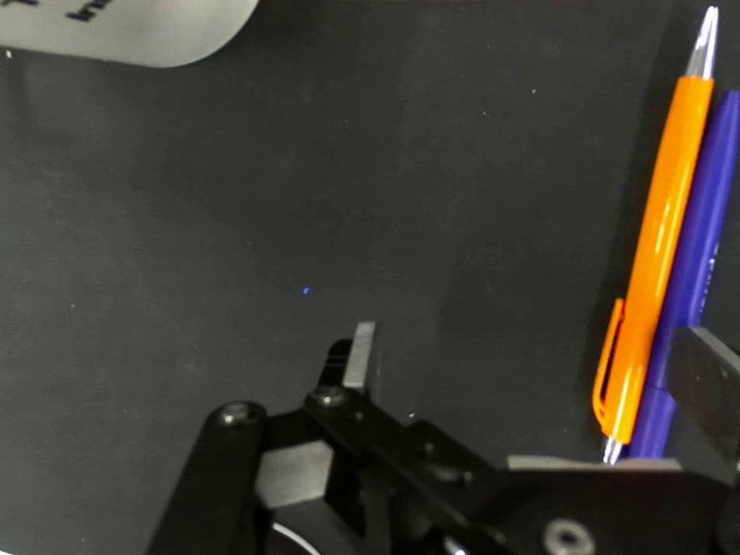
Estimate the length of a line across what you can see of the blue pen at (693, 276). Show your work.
True span ~ 1.1 cm
Edge pixels: (671, 271), (710, 280)
Span in the image = sqrt((710 - 671)**2 + (280 - 271)**2) = 40 px
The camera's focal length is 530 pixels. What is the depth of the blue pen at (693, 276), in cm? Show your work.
Distance from the camera = focal length * true span / span in the image = 530 * 1.1 / 40 = 14.6 cm
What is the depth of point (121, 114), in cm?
17.8
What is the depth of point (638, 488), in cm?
8.5
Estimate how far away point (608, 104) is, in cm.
15.3
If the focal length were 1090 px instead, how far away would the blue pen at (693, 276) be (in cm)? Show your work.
Distance from the camera = focal length * true span / span in the image = 1090 * 1.1 / 40 = 30.0 cm
